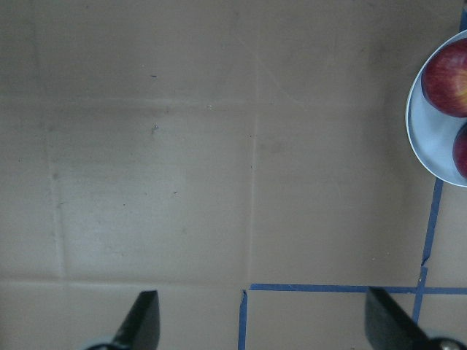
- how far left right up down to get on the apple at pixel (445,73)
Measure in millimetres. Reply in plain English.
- Move 195 mm to the right and 143 mm up to align with the apple at pixel (445,73).
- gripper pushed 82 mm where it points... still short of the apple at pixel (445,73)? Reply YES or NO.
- YES
